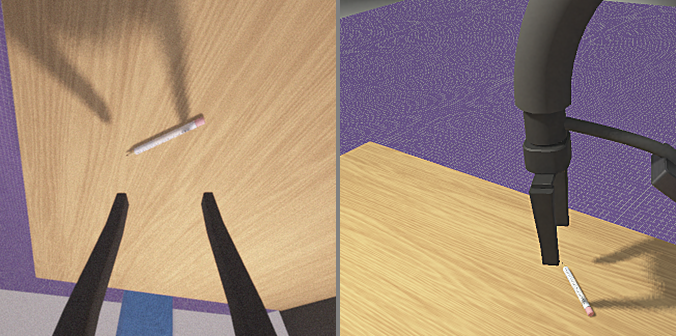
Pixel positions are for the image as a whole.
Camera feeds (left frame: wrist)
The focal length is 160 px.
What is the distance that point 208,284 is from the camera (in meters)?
0.53

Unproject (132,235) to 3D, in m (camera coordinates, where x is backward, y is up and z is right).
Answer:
(-0.339, -0.138, -0.073)

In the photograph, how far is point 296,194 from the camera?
251mm

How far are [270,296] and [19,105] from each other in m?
0.87

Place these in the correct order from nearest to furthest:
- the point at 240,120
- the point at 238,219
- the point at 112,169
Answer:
the point at 240,120
the point at 112,169
the point at 238,219

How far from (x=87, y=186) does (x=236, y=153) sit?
217 mm

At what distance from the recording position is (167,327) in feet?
6.21

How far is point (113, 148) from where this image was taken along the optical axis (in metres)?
0.20

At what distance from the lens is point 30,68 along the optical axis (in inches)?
5.83

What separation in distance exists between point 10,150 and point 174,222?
4.479 feet

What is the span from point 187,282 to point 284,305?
509 millimetres

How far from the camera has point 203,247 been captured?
368mm

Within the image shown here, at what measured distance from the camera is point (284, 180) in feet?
0.77

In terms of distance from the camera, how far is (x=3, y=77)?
82.8 centimetres

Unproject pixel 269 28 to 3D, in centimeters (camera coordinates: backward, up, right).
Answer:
(-12.5, 11.3, 8.2)

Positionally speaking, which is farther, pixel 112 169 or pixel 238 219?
pixel 238 219

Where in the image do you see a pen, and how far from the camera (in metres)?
[168,136], 0.182 metres

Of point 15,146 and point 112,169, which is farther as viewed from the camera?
point 15,146
